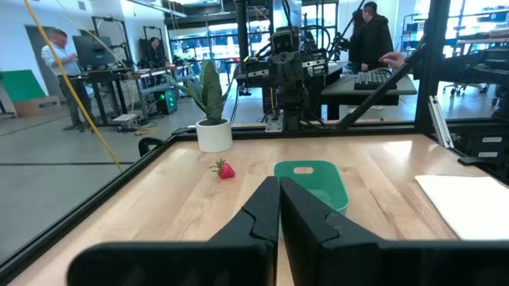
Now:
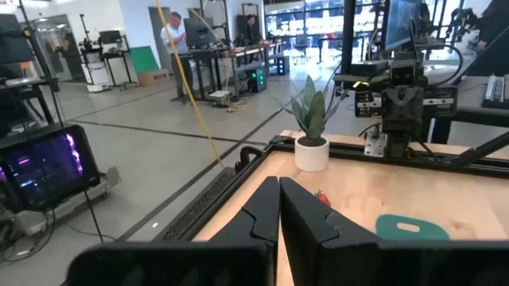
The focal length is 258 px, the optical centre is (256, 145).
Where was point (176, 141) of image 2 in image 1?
[73, 173]
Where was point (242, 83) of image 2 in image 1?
[150, 106]
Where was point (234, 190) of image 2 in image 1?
[128, 178]
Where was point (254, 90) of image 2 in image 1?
[165, 112]
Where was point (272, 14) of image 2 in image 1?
[177, 39]
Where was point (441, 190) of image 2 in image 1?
[332, 149]
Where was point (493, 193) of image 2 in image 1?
[369, 145]
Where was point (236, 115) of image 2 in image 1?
hidden
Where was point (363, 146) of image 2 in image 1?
[264, 126]
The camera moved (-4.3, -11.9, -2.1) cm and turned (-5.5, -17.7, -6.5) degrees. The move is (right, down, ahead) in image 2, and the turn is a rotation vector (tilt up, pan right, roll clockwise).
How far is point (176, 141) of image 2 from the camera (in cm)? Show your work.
Same point in image 1: (73, 173)
Lens distortion: small
With the camera's turn undone = (73, 173) rotated by (5.5, 17.7, 6.5) degrees = (174, 132)
Shift in y = 132 − 141 = -9 px, too small to triangulate
Estimated depth ≈ 333.5 cm
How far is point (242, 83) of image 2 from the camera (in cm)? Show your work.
Same point in image 1: (150, 106)
Lens distortion: small
With the camera's turn undone = (150, 106) rotated by (5.5, 17.7, 6.5) degrees = (240, 77)
Shift in y = 77 − 83 = -6 px, too small to triangulate
Estimated depth ≈ 507.4 cm
